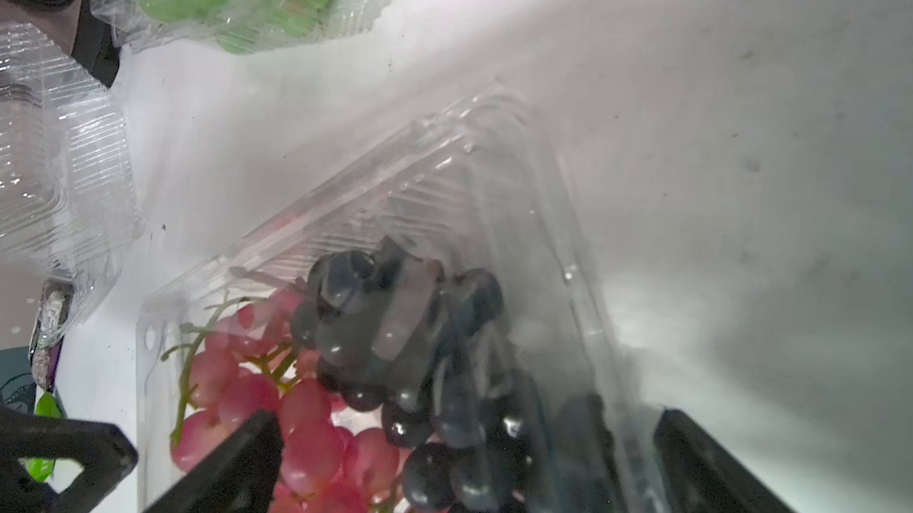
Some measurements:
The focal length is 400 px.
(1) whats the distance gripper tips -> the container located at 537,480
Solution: roughly 0.025 m
